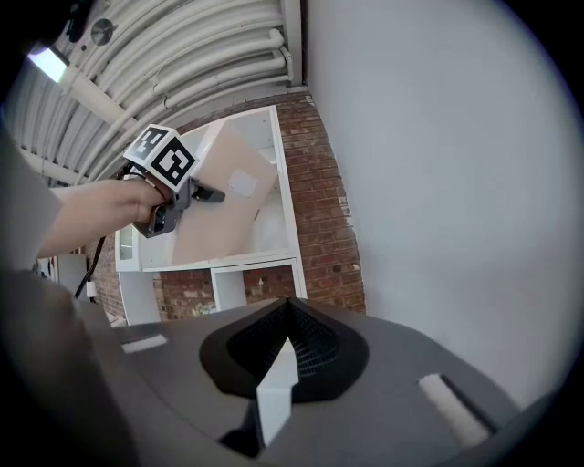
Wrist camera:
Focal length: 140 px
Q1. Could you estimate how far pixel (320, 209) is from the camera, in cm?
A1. approx. 72.8 cm

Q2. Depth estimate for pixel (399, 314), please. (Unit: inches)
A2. approx. 13.9 in

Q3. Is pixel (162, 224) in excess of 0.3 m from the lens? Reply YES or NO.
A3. NO

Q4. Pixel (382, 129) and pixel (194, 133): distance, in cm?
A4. approx. 78.7 cm

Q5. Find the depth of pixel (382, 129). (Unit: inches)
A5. approx. 12.0 in

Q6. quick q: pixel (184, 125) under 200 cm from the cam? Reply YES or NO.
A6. YES

